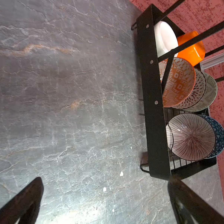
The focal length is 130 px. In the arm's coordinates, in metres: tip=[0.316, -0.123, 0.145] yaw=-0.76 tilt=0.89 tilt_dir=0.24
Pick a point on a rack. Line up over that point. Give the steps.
Rack: at (153, 97)
Where the gripper would land: (57, 163)
Error right in the image ~ 0.189 m
Error up in the image ~ 0.127 m
Image right, in the arm's axes = (cos(yaw), sin(yaw)) = (cos(-0.76), sin(-0.76)) = (0.725, -0.689)
Image up, in the arm's axes = (-sin(yaw), cos(yaw)) = (0.689, 0.725)
Move = error right * image right + error up * image up = 0.189 * (0.725, -0.689) + 0.127 * (0.689, 0.725) = (0.225, -0.038) m
New position = tip + move = (0.316, -0.123) + (0.225, -0.038) = (0.541, -0.161) m
Length of the move = sqrt(0.225**2 + (-0.038)**2) = 0.228 m
Lined up already (within 0.02 m)? 0.228 >= 0.02, so no
